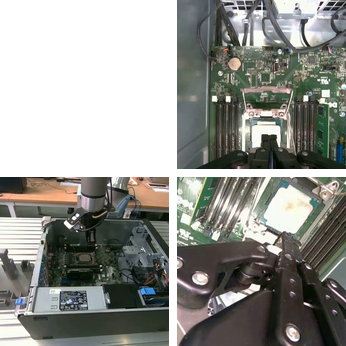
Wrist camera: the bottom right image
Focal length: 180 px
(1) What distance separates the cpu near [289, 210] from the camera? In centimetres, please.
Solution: 19.4 centimetres
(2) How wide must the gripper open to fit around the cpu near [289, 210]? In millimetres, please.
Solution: 43 millimetres
